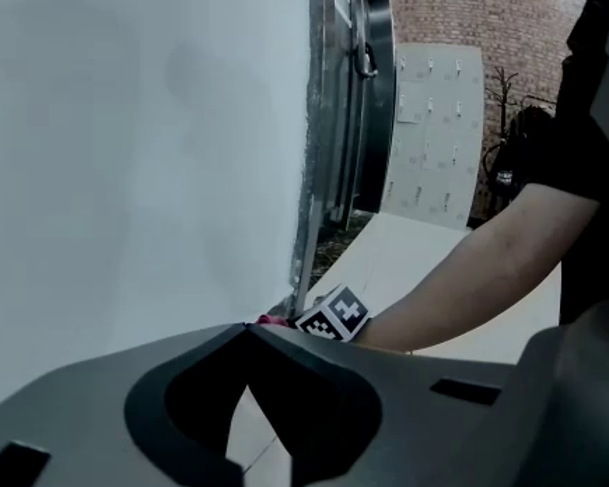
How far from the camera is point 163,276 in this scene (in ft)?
0.70

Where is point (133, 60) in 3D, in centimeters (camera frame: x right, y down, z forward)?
(-14.4, -16.3, 10.4)

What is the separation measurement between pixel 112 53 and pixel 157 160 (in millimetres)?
112

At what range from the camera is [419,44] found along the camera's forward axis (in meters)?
1.57

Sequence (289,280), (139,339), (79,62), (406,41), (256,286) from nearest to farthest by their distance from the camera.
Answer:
(79,62) < (139,339) < (256,286) < (289,280) < (406,41)

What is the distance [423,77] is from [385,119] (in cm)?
64.6

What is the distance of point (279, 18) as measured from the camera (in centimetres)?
23.9

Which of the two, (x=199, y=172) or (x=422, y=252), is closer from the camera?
(x=199, y=172)

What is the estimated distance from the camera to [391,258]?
1116mm

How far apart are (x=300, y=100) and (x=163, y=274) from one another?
391 mm

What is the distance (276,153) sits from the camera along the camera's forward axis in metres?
0.34

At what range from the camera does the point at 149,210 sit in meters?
0.18

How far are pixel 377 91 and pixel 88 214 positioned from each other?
7.786ft

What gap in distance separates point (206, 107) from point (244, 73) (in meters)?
0.09

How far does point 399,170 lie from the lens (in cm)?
205.3

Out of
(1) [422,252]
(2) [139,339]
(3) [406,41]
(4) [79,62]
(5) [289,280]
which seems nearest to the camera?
(4) [79,62]

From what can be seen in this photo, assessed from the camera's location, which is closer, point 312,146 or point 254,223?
point 254,223

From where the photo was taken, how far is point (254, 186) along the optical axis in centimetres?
31.5

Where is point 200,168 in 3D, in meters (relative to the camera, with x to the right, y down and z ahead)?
(-0.120, -0.087, 0.217)

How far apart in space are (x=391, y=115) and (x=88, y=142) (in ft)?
7.46

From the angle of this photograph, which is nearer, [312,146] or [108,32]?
[108,32]

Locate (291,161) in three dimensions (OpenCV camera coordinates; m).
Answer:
(-0.020, -0.159, 0.393)

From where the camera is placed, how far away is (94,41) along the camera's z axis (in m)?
0.07
